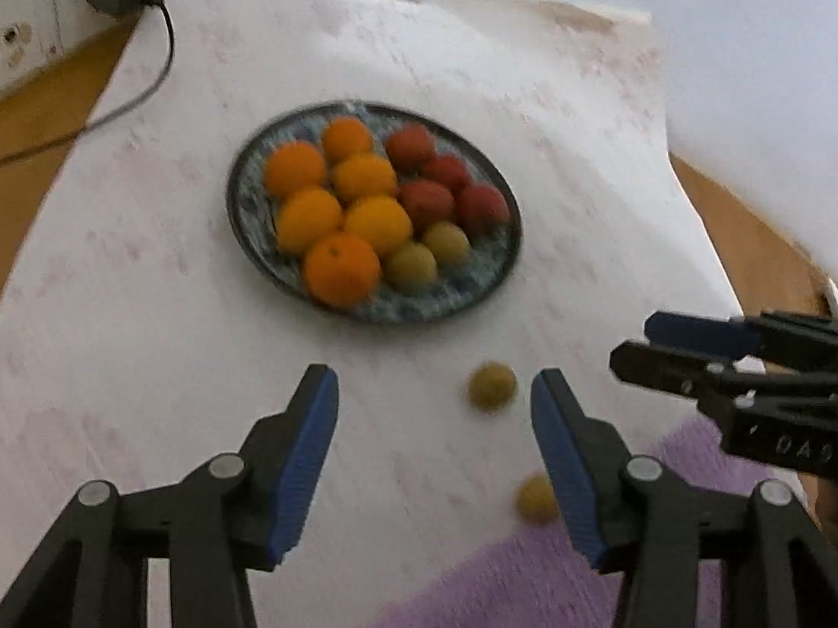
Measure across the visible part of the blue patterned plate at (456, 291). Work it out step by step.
Real size ≈ 17.5 cm
Edge pixels: (233, 165), (516, 260)
Apparent size = sqrt((516 - 233)^2 + (260 - 165)^2) = 299 px
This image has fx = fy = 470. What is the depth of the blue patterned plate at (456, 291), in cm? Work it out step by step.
Distance = focal length * real size / apparent size = 470 * 17.5 / 299 = 27.5 cm
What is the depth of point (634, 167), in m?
0.414
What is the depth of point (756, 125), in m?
0.394
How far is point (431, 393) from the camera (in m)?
0.222
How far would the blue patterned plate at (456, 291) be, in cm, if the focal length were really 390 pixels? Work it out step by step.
Distance = focal length * real size / apparent size = 390 * 17.5 / 299 = 22.8 cm
